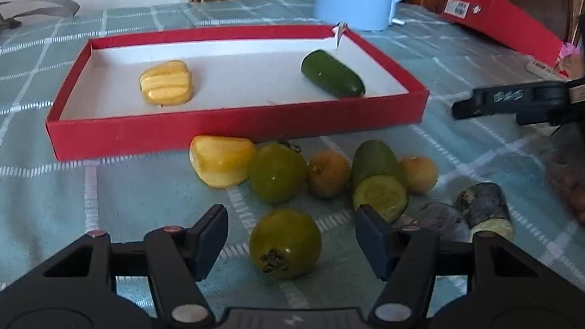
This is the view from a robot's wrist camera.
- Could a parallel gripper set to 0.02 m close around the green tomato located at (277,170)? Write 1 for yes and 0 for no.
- 0
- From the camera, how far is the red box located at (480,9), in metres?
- 0.648 m
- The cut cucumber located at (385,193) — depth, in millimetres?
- 188 mm
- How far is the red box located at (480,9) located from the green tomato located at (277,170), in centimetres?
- 68.0 cm
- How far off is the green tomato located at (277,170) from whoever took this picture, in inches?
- 7.7 in
